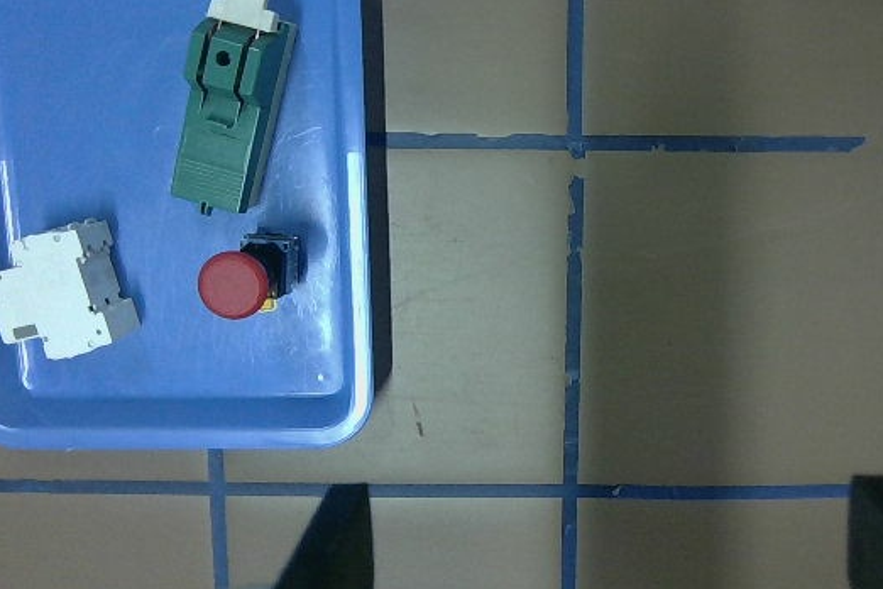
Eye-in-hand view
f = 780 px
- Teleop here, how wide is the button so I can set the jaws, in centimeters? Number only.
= 3.8
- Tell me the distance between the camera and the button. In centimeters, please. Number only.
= 43.2
